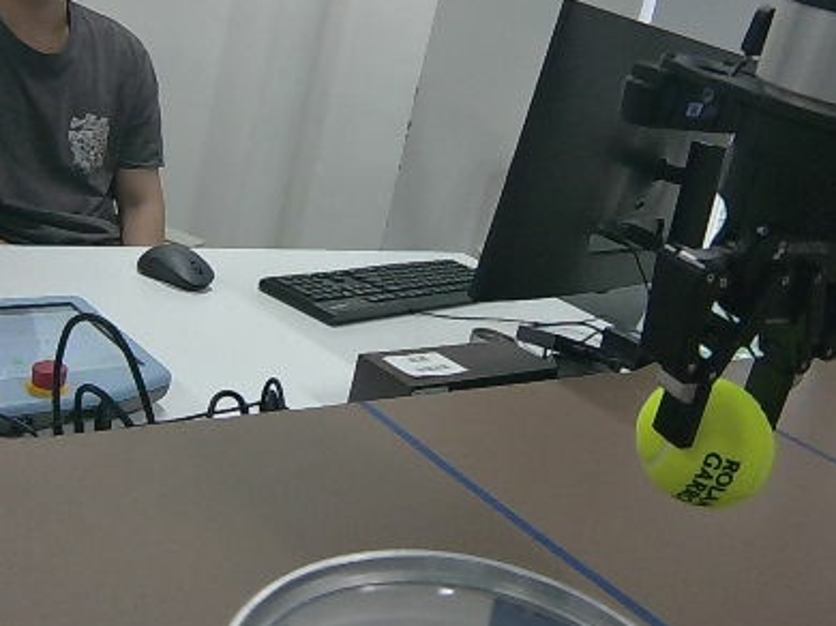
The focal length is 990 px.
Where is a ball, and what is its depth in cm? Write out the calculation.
Location: (725, 470)
Endpoints: (640, 455), (771, 435)
Size in the image = √((771 − 640)² + (455 − 435)²) = 133 px
Physical size ≈ 6.6 cm
Distance = focal length × physical size ÷ size in the image = 990 × 6.6 ÷ 133 = 49.1 cm
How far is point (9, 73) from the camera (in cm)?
155.3
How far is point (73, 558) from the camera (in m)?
0.504
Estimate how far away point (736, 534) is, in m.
0.700
